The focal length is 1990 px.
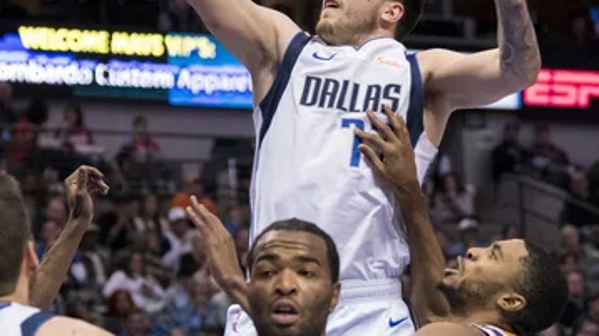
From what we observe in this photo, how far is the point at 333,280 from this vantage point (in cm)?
507

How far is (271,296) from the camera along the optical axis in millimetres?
4969

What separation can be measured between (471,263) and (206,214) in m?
1.15

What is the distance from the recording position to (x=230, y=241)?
5.16 meters

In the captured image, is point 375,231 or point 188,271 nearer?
point 375,231

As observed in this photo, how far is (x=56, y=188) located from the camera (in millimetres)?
18404

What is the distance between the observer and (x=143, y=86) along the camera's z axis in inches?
934

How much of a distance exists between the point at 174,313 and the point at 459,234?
4.46m

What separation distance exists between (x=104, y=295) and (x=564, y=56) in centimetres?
1085

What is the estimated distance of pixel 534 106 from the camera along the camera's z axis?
2585 cm

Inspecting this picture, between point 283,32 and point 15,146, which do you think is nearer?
point 283,32

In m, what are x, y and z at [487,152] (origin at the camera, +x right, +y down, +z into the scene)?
(2.32, -0.19, 24.59)

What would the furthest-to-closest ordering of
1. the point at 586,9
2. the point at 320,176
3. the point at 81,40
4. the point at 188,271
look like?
the point at 586,9 > the point at 81,40 > the point at 188,271 > the point at 320,176

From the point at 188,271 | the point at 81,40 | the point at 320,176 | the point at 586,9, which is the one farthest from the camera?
the point at 586,9

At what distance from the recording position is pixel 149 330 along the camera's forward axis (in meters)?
15.9

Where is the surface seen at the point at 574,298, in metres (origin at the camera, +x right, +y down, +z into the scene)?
(2.59, 1.23, 18.83)

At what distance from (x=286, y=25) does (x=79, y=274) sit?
11018 mm

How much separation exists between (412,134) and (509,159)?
17931mm

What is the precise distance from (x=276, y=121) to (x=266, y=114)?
0.07 m

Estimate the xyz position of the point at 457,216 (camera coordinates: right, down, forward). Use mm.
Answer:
(1673, 512, 21101)

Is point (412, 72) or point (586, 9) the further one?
point (586, 9)

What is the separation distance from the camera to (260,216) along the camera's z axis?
5.95 metres

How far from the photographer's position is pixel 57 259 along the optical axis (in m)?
6.11
